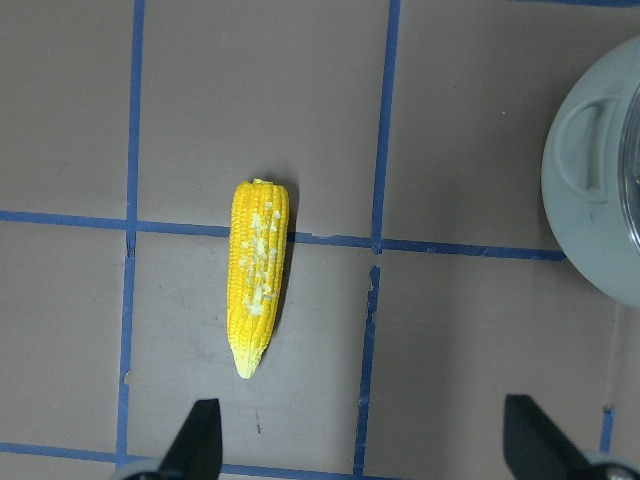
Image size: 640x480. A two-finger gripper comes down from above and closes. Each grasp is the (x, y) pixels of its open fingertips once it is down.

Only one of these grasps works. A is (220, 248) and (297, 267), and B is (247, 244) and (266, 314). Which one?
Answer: A

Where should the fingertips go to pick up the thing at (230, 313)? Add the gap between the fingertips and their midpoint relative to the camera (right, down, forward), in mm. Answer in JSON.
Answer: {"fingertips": [[221, 276], [293, 282]], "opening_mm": 68, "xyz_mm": [-61, 35, 433]}

